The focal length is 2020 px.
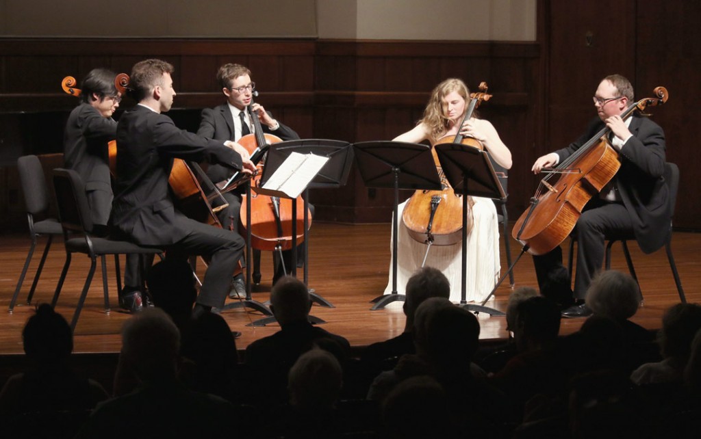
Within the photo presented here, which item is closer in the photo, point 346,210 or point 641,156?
point 641,156

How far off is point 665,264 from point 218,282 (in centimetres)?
498

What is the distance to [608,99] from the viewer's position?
36.0ft

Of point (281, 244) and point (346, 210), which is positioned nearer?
point (281, 244)

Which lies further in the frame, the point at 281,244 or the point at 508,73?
the point at 508,73

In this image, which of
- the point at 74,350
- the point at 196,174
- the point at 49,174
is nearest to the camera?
the point at 74,350

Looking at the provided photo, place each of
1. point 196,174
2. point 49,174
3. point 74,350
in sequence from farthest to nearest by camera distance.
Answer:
point 49,174
point 196,174
point 74,350

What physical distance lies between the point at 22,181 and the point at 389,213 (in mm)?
7355

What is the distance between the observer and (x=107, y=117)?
37.3 ft

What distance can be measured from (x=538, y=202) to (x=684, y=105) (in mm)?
6352

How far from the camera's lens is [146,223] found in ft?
32.2

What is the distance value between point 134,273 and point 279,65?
7372 mm

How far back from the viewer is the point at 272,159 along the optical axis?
10.2m

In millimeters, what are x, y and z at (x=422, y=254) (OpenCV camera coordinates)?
(416, 199, 11648)

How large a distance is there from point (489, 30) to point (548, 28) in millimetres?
596

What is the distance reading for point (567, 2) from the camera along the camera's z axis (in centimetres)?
1803

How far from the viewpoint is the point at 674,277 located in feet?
37.0

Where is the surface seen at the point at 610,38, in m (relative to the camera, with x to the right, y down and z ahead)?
(2.26, -1.58, 17.61)

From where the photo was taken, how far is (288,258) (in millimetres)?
12687

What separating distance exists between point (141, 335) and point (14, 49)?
41.4 ft

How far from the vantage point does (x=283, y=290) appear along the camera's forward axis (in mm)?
7109

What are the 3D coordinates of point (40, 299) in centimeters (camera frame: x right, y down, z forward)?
(-178, 46, 1162)

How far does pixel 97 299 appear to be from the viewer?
11.8 m
